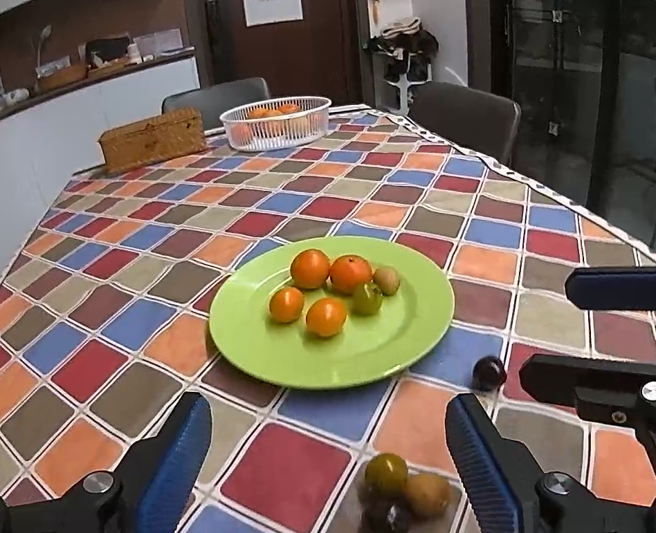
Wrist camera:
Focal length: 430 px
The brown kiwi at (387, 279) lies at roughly 40 cm from the camera.
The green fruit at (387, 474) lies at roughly 22 cm from the camera.
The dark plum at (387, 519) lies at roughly 20 cm from the camera.
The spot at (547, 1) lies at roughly 135 cm from the camera.
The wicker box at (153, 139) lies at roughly 92 cm from the camera.
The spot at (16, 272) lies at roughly 56 cm from the camera.
